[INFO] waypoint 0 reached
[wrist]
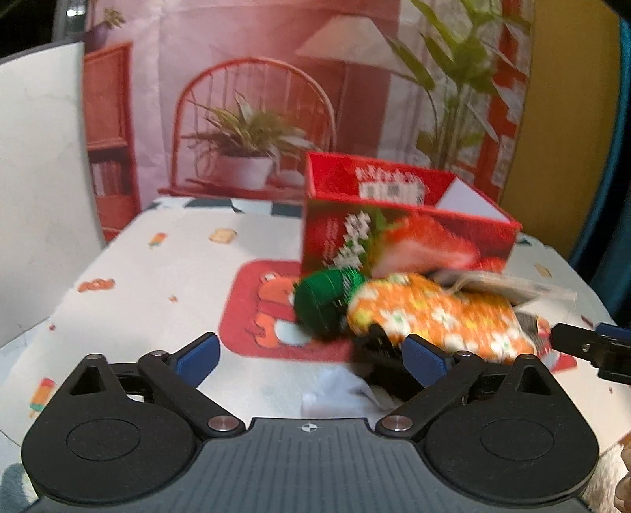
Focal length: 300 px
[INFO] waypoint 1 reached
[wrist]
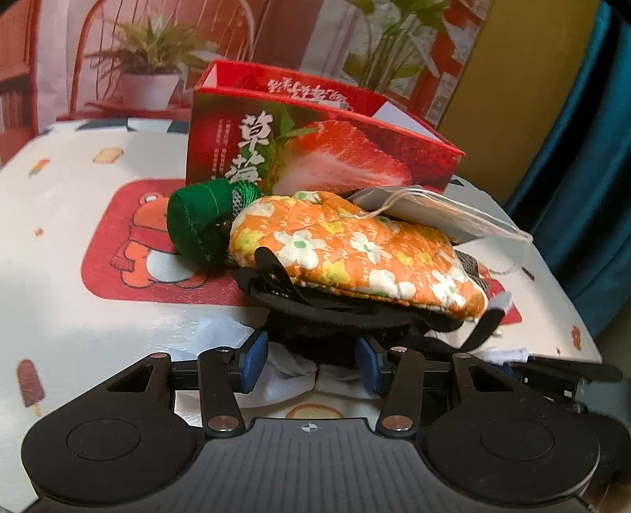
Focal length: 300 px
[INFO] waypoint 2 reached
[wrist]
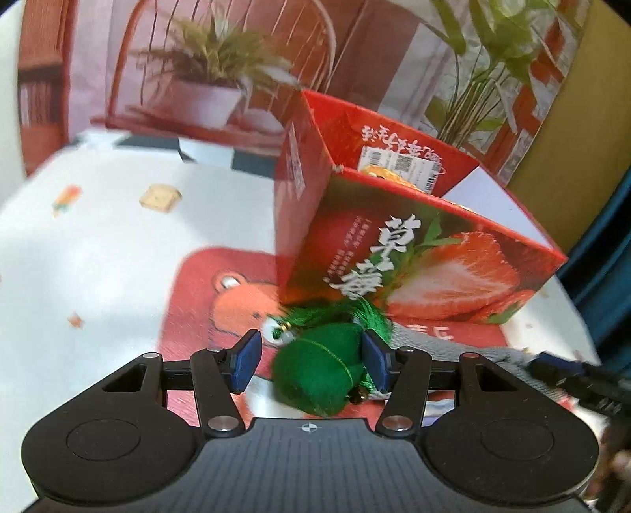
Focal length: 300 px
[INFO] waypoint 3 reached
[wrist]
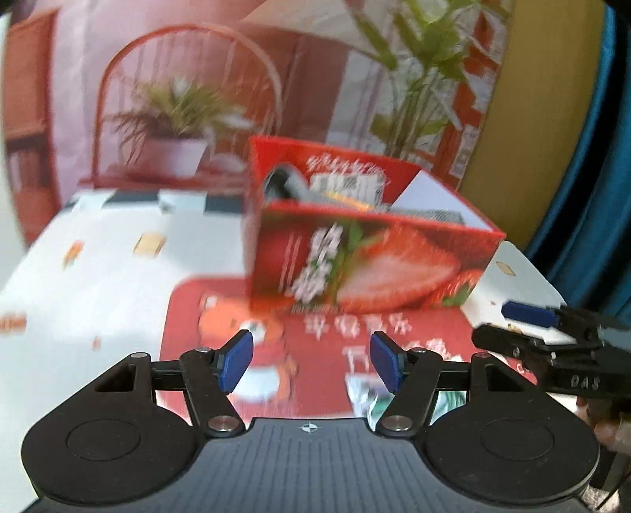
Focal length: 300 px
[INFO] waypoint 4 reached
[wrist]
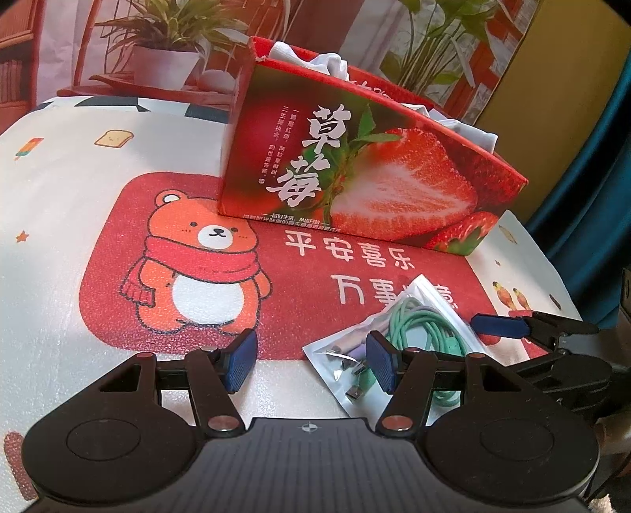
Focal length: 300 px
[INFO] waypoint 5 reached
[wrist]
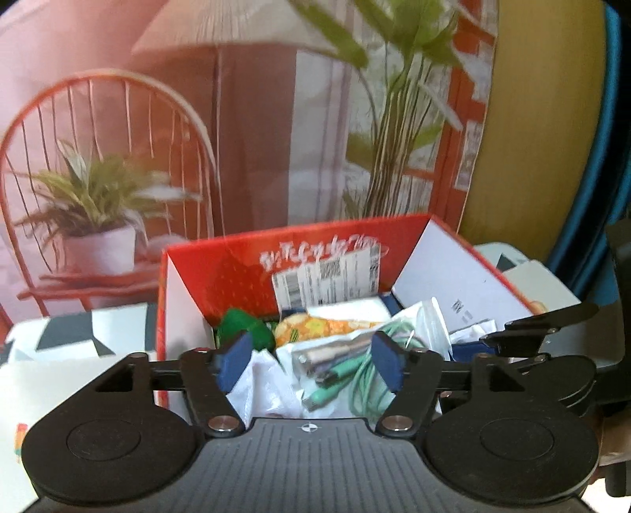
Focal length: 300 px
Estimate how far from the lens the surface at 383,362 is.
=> 11.6 cm
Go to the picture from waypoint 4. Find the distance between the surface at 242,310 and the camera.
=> 18.2 cm
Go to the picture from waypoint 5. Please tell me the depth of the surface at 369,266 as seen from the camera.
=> 34.9 cm
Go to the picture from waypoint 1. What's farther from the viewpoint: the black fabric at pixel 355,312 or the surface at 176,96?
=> the surface at 176,96
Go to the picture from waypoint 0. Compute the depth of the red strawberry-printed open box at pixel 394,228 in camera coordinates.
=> 34.3 cm
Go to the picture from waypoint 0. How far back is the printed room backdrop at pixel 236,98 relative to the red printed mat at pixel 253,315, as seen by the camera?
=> 26.0 cm
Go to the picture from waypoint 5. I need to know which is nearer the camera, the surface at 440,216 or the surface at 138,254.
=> the surface at 138,254
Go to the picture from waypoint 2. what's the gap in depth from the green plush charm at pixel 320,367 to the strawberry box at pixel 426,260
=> 7.3 cm
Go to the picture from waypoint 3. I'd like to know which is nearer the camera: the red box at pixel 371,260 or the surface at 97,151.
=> the red box at pixel 371,260
